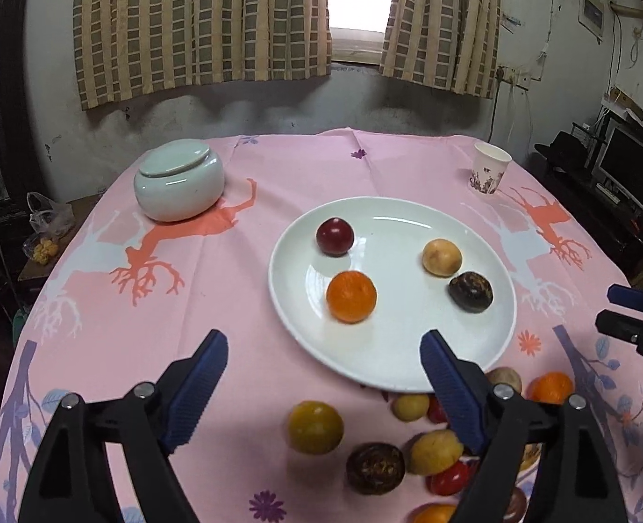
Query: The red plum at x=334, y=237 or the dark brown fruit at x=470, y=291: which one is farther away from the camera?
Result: The red plum, it's more distant.
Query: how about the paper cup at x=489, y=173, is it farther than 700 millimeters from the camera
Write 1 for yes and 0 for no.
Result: 0
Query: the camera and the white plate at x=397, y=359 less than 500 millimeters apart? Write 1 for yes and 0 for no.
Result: 1
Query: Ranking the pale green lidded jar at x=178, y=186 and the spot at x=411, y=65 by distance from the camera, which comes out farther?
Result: the spot at x=411, y=65
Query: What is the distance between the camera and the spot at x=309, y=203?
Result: Looks like 389 millimeters.
